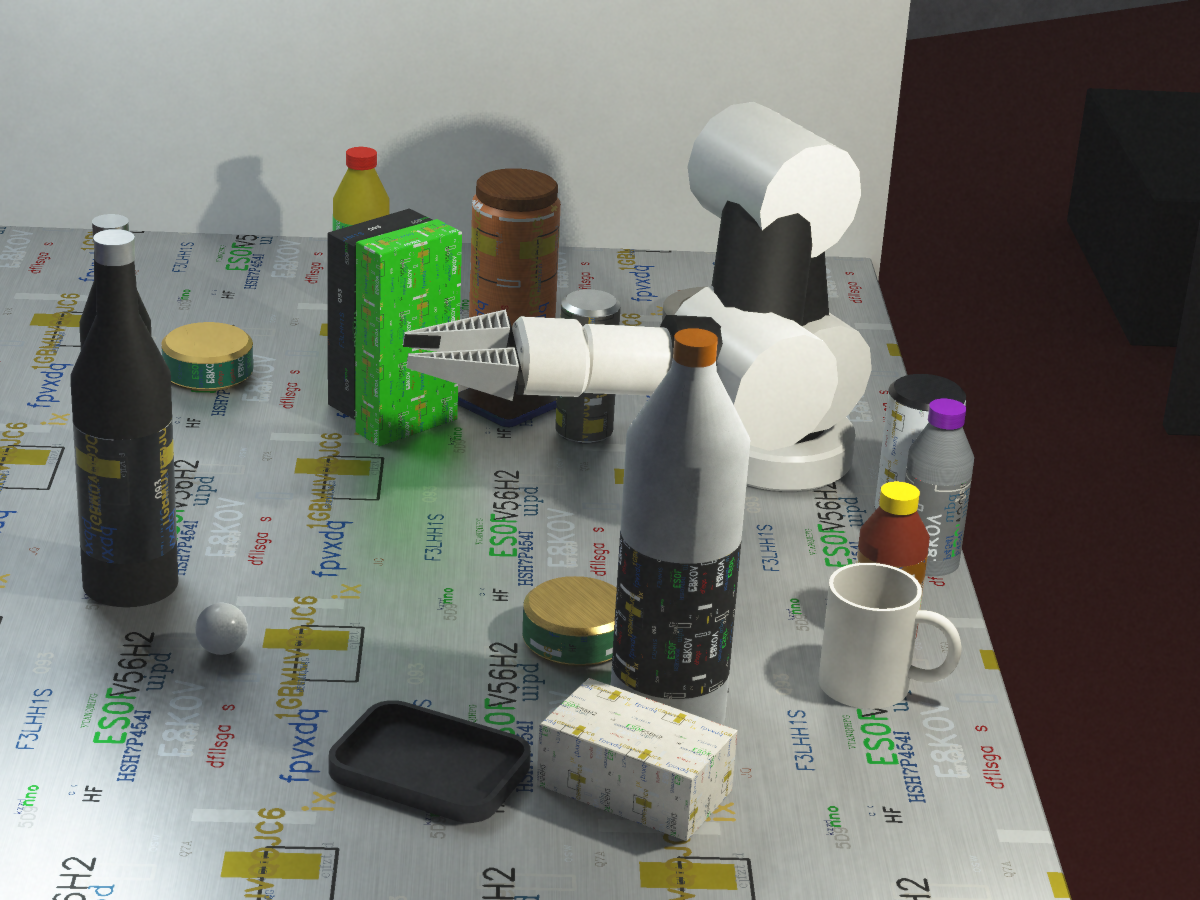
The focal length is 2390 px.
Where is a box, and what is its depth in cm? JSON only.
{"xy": [636, 758], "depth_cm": 165.4}
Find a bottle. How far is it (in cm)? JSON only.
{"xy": [942, 482], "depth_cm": 195.6}
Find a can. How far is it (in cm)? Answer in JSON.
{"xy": [570, 620], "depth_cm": 184.2}
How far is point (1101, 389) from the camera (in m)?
4.054
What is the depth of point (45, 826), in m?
1.640
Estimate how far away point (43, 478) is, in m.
2.068
